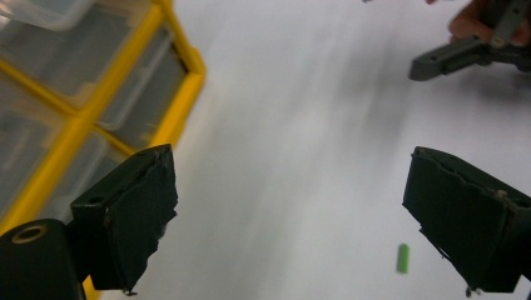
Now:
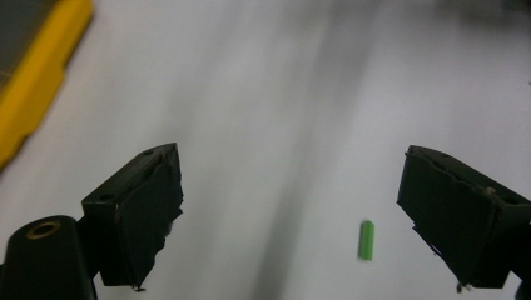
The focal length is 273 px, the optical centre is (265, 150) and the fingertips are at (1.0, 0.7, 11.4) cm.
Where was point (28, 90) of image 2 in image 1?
[167, 136]
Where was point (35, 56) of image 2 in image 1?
[172, 113]
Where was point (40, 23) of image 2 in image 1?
[176, 90]
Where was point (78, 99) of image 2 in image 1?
[193, 141]
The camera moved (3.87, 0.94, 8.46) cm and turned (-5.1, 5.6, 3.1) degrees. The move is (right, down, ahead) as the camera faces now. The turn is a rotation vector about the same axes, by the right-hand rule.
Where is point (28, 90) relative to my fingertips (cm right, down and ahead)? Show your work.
Same point in image 1: (167, 136)
Lens distortion: small
Corrected for the turn = (167, 136) rotated by (5.1, -5.6, -3.1) degrees = (133, 117)
Parallax in x = 133 - 28 = 105 px
Pixels from centre = 133 - 265 = -132 px
Depth = (focal length × move right - pixels from centre × move ahead) / parallax = (273 × 3.87 - (-132) × 8.46) / 105 = (1056.51 - (-1116.72)) / 105 = 2173.23 / 105 = 20.7 cm
Right of the camera ≈ -18.2 cm
Down from the camera ≈ -4.6 cm
Offset = (right, down, depth) - fingertips = (-18.2, -4.6, 20.7) - (1.0, 0.7, 11.4) = (-19.2, -5.3, 9.3) cm
Between the fingers? no
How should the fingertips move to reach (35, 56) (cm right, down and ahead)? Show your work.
Same point in image 1: (172, 113)
Lens distortion: small
Corrected for the turn = (172, 113) rotated by (5.1, -5.6, -3.1) degrees = (137, 92)
Parallax in x = 137 - 35 = 102 px
Pixels from centre = 137 - 265 = -128 px
Depth = (focal length × move right - pixels from centre × move ahead) / parallax = (273 × 3.87 - (-128) × 8.46) / 102 = (1056.51 - (-1082.88)) / 102 = 2139.39 / 102 = 21.0 cm
Right of the camera ≈ -17.9 cm
Down from the camera ≈ -7.3 cm
Offset = (right, down, depth) - fingertips = (-17.9, -7.3, 21.0) - (1.0, 0.7, 11.4) = (-18.9, -8.0, 9.6) cm
Between the fingers? no
